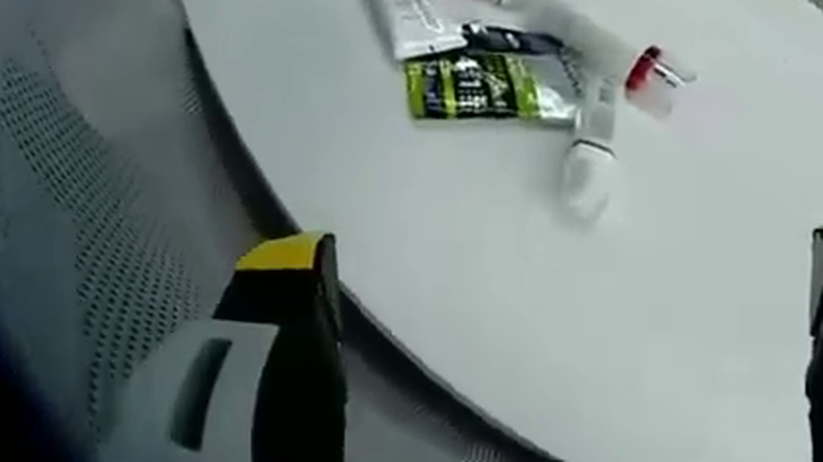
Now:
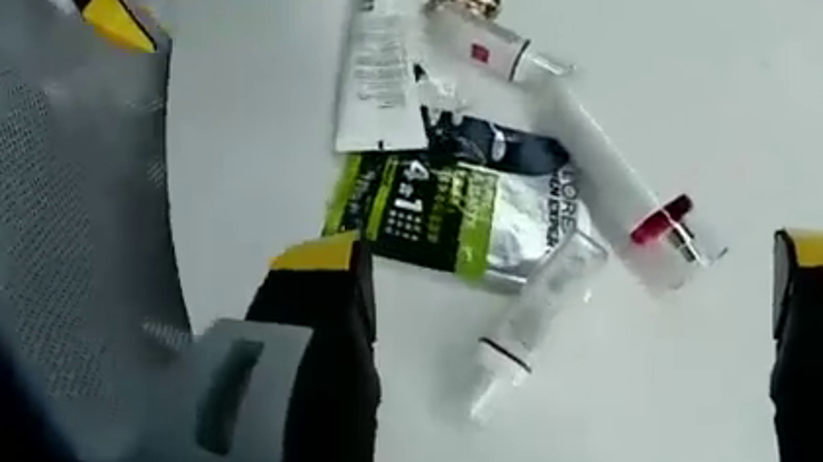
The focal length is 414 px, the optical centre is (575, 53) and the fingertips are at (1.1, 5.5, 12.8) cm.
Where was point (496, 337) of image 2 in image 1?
[584, 135]
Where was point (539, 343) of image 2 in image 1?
[613, 136]
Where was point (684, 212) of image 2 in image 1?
[658, 55]
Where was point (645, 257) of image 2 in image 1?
[640, 96]
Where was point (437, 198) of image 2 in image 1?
[489, 76]
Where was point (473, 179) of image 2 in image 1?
[508, 60]
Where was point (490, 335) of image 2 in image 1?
[578, 138]
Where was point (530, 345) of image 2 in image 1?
[608, 137]
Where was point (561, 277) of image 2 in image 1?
[604, 94]
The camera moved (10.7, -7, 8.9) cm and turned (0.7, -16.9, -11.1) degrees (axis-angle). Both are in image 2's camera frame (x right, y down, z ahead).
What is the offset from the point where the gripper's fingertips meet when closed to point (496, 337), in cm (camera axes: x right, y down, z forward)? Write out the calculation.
In image 1: (584, 135)
Lens distortion: too large to triangulate
Depth by eye ≈ 15.7 cm
Right of the camera ≈ -3.7 cm
Down from the camera ≈ 13.3 cm
From the fingertips = (right, down, depth) - fingertips = (-3.7, 13.3, 15.7) - (1.1, 5.5, 12.8) = (-4.8, 7.8, 2.9) cm
Between the fingers? no
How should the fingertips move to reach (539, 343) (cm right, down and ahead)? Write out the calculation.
In image 1: (613, 136)
Lens distortion: large, but it has little effect on this depth
Corrected for the turn = (613, 136) rotated by (-0.7, 16.9, 11.1) degrees = (724, 166)
Shift in x = 724 - 539 = 185 px
Pixels from centre = 724 - 575 = 149 px
Depth = (focal length × move right - pixels from centre × move ahead) / shift = (414 × 10.7 - 149 × 8.9) / 185 = (4429.8 - 1326.1) / 185 = 3103.7 / 185 = 16.8 cm
Right of the camera ≈ -1.8 cm
Down from the camera ≈ 14.4 cm
From the fingertips = (right, down, depth) - fingertips = (-1.8, 14.4, 16.8) - (1.1, 5.5, 12.8) = (-2.9, 8.9, 4.0) cm
Between the fingers? no
